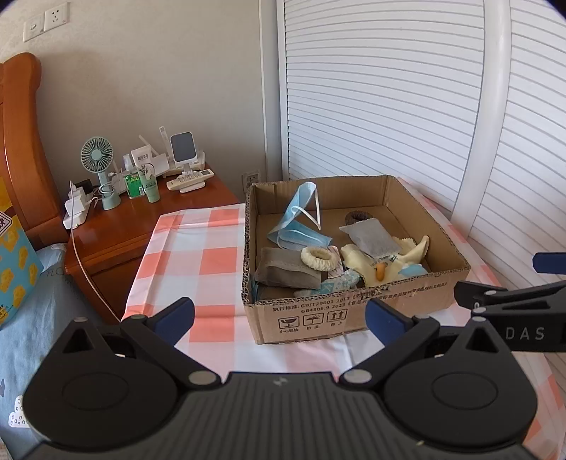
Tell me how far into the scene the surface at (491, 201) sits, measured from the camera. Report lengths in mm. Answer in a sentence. The depth is 355 mm.
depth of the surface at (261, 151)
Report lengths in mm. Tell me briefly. 1045 mm.
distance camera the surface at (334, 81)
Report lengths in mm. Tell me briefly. Maybe 649 mm.
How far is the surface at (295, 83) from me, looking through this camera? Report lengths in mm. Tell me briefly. Estimated at 807 mm.
